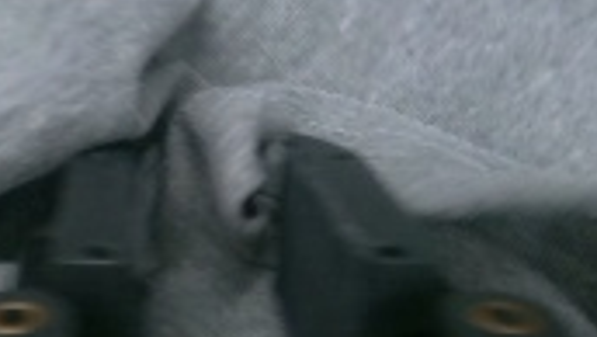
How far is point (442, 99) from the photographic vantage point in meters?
0.117

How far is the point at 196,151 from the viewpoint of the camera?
0.326 ft

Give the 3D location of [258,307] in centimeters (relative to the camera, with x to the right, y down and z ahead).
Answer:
(-0.5, 1.7, 9.5)

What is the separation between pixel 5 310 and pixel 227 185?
0.036 metres

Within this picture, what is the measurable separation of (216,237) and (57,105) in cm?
2.9

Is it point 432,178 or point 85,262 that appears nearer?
point 85,262

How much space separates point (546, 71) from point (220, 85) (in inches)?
2.13

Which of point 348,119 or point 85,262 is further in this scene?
point 348,119

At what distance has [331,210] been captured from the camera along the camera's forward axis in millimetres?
82

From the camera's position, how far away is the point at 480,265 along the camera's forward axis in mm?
99

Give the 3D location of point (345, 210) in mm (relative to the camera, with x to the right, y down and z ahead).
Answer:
(4, 4, 82)

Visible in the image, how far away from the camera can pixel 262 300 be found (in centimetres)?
9.6

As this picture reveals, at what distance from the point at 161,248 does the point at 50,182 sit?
16mm

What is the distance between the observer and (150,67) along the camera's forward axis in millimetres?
94

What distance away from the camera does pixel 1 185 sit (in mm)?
81

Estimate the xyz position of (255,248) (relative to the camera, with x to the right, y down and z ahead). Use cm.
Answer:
(-0.6, 1.0, 9.7)

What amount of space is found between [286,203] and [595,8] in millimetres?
67

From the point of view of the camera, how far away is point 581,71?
0.129 meters

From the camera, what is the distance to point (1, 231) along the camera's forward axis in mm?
89

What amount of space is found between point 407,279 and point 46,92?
4.2cm
